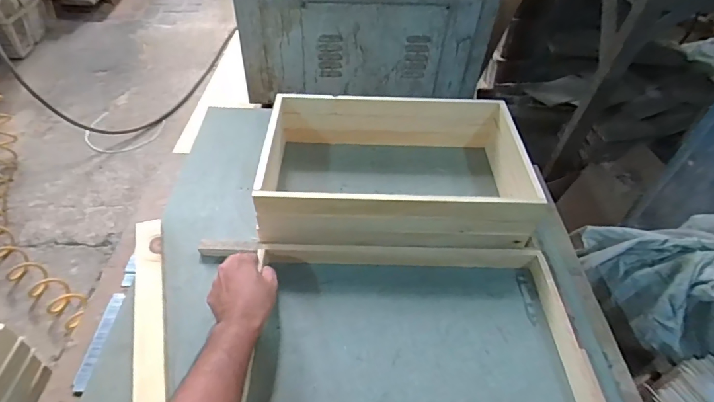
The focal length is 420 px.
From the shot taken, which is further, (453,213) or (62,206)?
(62,206)

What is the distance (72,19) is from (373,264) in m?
2.38

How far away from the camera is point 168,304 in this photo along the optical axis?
0.54 metres

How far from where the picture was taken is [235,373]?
382 millimetres

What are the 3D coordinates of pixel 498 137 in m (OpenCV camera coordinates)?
(0.241, -0.107, 0.711)

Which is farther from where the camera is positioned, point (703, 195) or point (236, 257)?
point (703, 195)

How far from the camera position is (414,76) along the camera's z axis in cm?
141.7

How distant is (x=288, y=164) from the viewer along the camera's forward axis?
727 mm

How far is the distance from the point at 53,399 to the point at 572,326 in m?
0.60

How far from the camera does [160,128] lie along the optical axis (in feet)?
5.08

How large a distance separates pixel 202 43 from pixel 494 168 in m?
1.74

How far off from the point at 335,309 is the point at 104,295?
1.004 ft

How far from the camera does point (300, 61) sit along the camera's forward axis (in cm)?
133.9

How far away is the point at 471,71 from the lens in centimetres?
146.6

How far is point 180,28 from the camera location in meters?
2.13

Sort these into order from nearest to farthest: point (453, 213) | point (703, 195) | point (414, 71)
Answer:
1. point (453, 213)
2. point (703, 195)
3. point (414, 71)

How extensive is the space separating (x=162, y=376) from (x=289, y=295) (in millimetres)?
169

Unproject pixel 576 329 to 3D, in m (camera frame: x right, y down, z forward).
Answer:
(0.269, 0.158, 0.514)

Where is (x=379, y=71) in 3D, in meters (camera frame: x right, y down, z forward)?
(0.072, -0.423, 1.363)

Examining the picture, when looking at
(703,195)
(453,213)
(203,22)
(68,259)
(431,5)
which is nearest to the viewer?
(453,213)

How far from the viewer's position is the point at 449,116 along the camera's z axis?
76.1cm

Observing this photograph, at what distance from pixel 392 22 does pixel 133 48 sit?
1367mm
